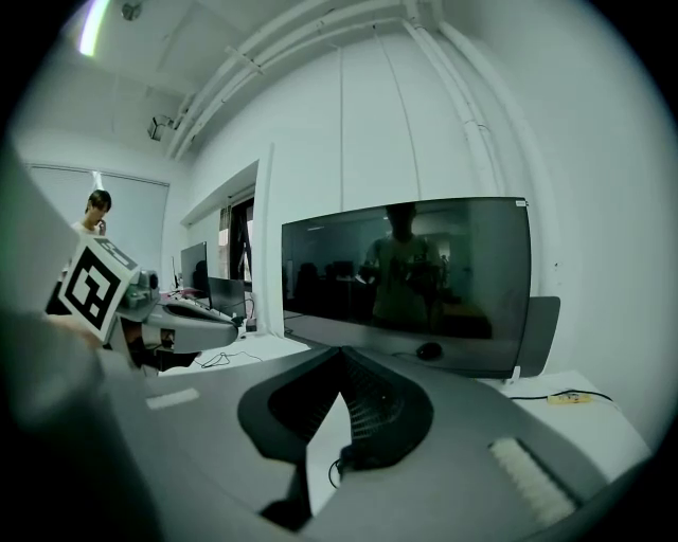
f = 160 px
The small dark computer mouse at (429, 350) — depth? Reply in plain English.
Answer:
It's about 283 mm away.
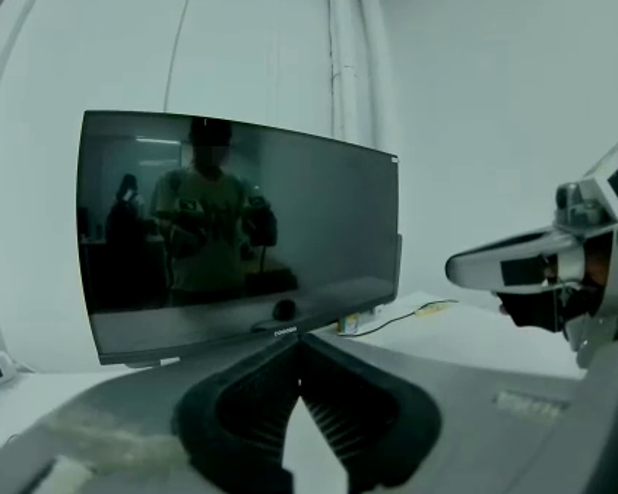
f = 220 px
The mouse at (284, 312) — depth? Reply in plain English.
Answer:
It's about 382 mm away.
